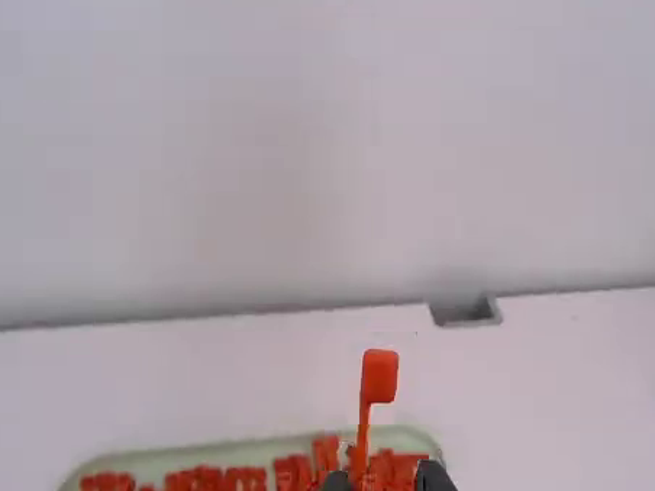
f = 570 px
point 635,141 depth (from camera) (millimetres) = 444
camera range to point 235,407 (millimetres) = 432
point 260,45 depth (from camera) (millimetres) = 366
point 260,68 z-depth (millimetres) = 375
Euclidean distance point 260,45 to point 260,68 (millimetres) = 15
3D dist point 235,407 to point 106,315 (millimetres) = 153
